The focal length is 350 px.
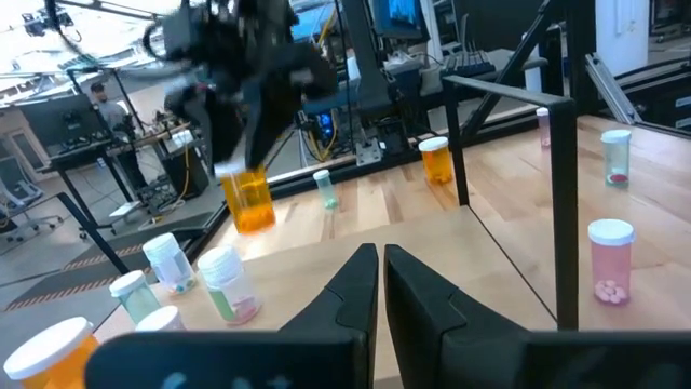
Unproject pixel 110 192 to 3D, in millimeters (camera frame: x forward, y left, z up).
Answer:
(3826, 2627, 59)

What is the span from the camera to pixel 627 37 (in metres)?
3.249

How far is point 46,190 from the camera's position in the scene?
3.751 metres

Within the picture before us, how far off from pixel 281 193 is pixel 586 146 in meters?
0.530

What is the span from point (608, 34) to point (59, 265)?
17.886 ft

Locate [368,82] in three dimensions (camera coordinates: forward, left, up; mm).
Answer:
(634, -37, 210)

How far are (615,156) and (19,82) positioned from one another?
5462 millimetres

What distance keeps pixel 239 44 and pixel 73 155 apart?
4048 mm

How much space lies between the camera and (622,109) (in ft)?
1.829

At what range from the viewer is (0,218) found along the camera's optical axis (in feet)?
11.754

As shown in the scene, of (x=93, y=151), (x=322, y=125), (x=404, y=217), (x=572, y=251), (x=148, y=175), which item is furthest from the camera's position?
(x=148, y=175)

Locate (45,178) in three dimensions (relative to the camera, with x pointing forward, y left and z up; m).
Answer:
(3.741, 3.276, 0.210)

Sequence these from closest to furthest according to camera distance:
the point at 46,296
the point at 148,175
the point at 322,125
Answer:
the point at 322,125
the point at 46,296
the point at 148,175

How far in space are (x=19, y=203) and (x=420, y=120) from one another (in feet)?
14.868

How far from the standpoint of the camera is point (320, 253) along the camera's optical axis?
36.3cm

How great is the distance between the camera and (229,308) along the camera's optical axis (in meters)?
0.297

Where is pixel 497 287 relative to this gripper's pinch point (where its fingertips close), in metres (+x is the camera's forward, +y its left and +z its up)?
(0.132, -0.093, -0.043)

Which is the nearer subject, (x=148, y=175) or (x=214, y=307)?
(x=214, y=307)

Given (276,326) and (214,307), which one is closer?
(276,326)

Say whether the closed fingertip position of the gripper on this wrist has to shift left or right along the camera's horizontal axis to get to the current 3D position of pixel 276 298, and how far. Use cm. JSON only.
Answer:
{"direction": "left", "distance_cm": 7.3}

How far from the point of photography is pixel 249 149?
0.318 metres

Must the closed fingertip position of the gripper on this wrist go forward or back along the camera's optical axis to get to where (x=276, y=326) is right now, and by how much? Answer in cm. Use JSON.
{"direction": "forward", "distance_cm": 16.4}

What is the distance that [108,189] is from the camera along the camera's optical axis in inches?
149.96

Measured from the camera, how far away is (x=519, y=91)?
18.1 centimetres

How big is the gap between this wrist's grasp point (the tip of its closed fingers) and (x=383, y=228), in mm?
258

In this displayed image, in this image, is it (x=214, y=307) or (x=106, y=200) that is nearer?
(x=214, y=307)

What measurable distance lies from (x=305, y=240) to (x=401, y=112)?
1.062 feet
